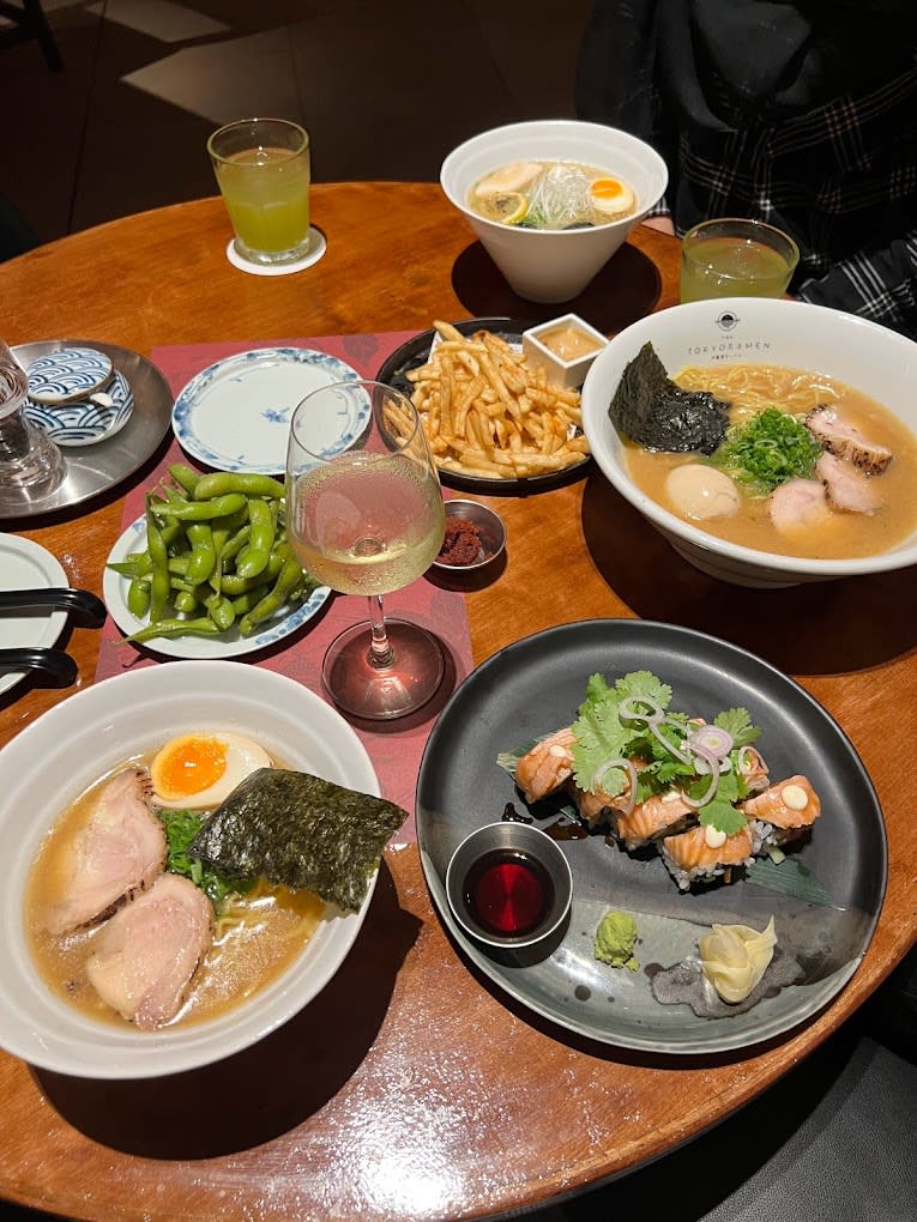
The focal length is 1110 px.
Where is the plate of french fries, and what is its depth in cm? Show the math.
Position in the image: (489, 409)
Endpoints: (409, 340), (569, 477)
Size in pixels = sqrt((569 - 409)^2 + (477 - 340)^2) = 211 px
Physical size: about 15.6 cm
Depth = focal length * physical size / size in pixels = 1110 * 15.6 / 211 = 82.1 cm
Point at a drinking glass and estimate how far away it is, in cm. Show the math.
Position in the image: (367, 534)
Endpoints: (348, 382), (388, 715)
Size in pixels = sqrt((388 - 348)^2 + (715 - 382)^2) = 335 px
Physical size: about 19.2 cm
Depth = focal length * physical size / size in pixels = 1110 * 19.2 / 335 = 63.6 cm
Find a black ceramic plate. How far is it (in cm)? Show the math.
Position in the image: (645, 883)
Endpoints: (457, 689), (850, 975)
Size in pixels = sqrt((850 - 457)^2 + (975 - 689)^2) = 486 px
Physical size: about 26.8 cm
Depth = focal length * physical size / size in pixels = 1110 * 26.8 / 486 = 61.2 cm
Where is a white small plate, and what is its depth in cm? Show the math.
Position in the image: (194, 643)
Endpoints: (65, 582), (288, 635)
Size in pixels = sqrt((288 - 65)^2 + (635 - 582)^2) = 229 px
Physical size: about 14.6 cm
Depth = focal length * physical size / size in pixels = 1110 * 14.6 / 229 = 70.8 cm
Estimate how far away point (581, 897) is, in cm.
60.4
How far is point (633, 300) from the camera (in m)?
0.972
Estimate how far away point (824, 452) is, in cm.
79.0
